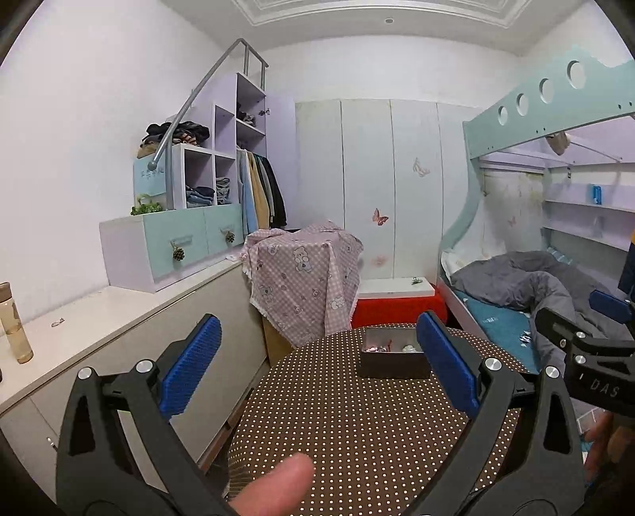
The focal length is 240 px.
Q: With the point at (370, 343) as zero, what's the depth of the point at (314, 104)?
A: 1.25 metres
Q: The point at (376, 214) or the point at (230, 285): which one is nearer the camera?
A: the point at (230, 285)
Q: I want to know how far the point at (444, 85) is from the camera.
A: 1.54 metres
